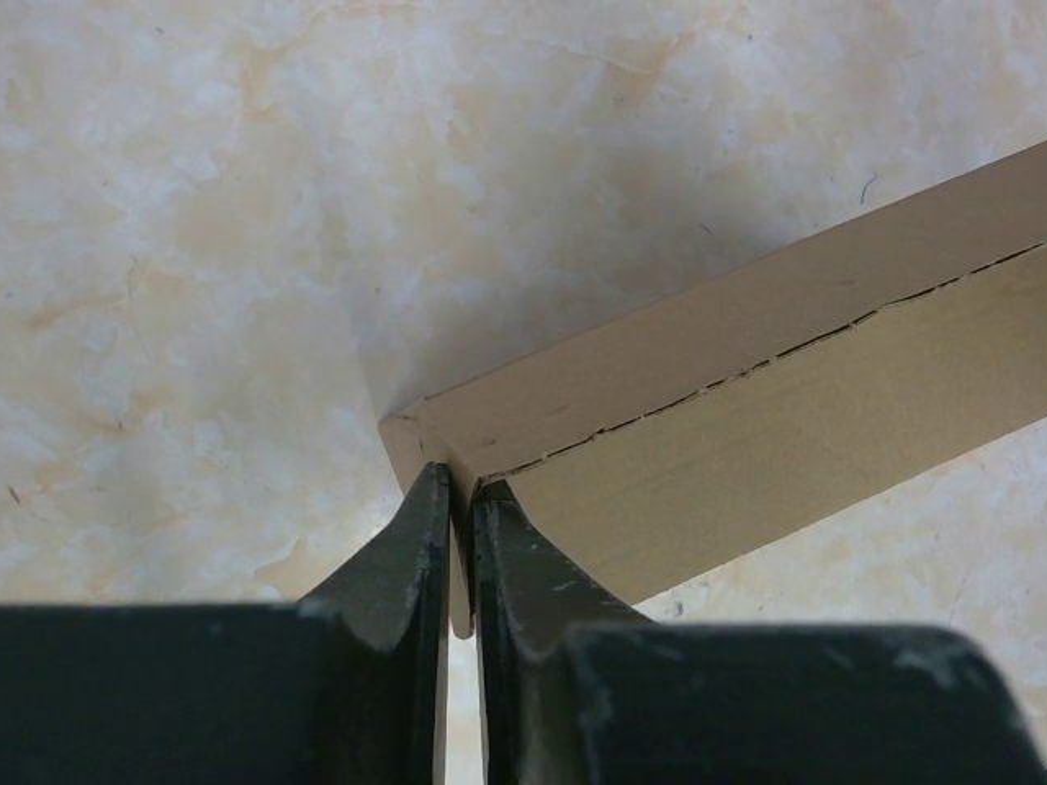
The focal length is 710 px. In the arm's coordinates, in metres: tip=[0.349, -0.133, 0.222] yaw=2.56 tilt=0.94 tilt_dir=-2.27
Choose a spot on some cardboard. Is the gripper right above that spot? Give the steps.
Cardboard: pixel (898, 339)
Spot straight below the gripper: (401, 456)
Gap right in the image ≈ 0.117 m
Gap up in the image ≈ 0.035 m
Image right, in the arm's axes = (cos(yaw), sin(yaw)) = (cos(2.56), sin(2.56)) = (-0.836, 0.549)
Image up, in the arm's axes = (-sin(yaw), cos(yaw)) = (-0.549, -0.836)
Move = gap right × image right + gap up × image up = 0.117 × (-0.836, 0.549) + 0.035 × (-0.549, -0.836) = (-0.117, 0.035) m
Goal = tip + move = (0.349, -0.133) + (-0.117, 0.035) = (0.232, -0.098) m
Distance to move = √((-0.117)² + 0.035²) = 0.122 m
Lined up (within 0.02 m)? 0.122 ≥ 0.02, so no
